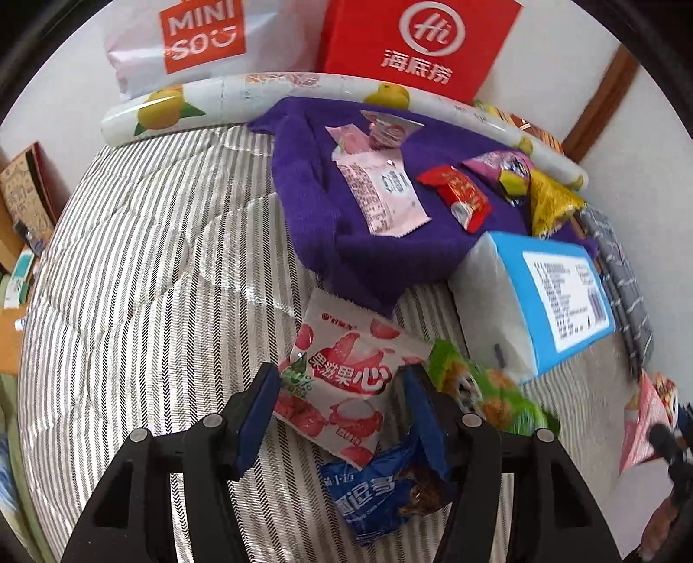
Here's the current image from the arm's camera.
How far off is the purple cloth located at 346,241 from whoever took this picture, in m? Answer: 0.129 m
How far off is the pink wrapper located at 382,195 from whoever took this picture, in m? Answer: 0.179 m
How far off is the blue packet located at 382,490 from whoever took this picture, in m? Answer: 0.097 m
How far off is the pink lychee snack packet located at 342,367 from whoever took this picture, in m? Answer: 0.128 m
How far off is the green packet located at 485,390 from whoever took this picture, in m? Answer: 0.102 m
